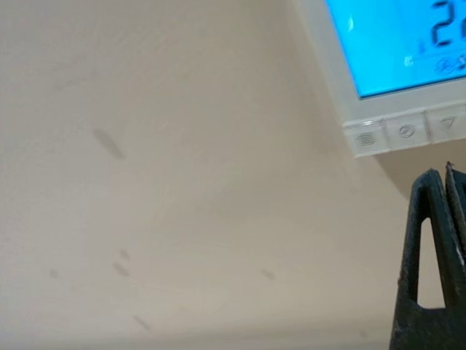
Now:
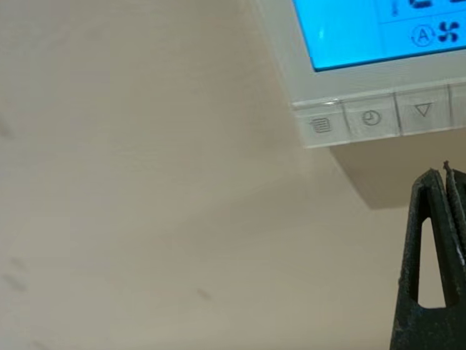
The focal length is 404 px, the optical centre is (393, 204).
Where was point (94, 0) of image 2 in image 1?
[187, 52]
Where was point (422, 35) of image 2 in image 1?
[445, 66]
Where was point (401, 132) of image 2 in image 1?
[431, 140]
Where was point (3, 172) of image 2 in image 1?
[116, 183]
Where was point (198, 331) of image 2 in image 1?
[266, 307]
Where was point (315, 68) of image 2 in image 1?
[360, 96]
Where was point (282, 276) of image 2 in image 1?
[335, 259]
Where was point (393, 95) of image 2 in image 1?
[424, 113]
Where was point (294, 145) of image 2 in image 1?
[343, 152]
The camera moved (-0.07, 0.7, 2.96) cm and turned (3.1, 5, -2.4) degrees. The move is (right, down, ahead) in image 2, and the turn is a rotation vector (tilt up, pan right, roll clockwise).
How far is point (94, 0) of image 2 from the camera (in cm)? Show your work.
In image 1: (187, 52)
Lens distortion: too large to triangulate
Estimated depth ≈ 11.6 cm
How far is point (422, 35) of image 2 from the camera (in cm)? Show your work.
In image 1: (445, 66)
Lens distortion: small
With the camera's turn undone = (445, 66) rotated by (-3.1, -5, 2.4) degrees = (414, 92)
Disparity in y = 92 - 35 = 57 px
Pixels from centre = 92 - 204 = -112 px
Depth = (focal length · move down - pixels from centre · move ahead) / disparity = (404 · 0.7 - (-112) · 2.96) / 57 = (282.8 - (-331.52)) / 57 = 614.32 / 57 = 10.8 cm
